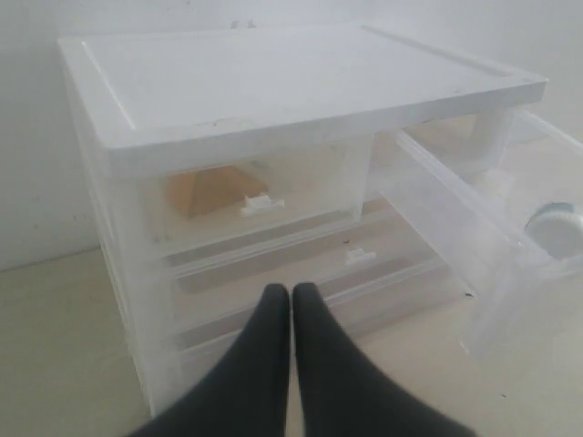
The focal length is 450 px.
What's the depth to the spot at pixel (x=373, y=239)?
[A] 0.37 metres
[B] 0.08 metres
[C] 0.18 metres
[A]
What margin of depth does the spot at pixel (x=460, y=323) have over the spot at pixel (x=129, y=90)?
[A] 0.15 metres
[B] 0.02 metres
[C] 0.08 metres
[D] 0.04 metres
[A]
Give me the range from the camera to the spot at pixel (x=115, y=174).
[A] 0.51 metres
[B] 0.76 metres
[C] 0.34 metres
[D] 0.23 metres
[D]
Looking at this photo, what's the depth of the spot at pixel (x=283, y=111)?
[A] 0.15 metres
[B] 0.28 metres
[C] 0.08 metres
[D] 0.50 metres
[B]
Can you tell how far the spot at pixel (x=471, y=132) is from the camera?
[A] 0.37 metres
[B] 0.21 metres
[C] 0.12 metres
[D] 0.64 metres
[A]
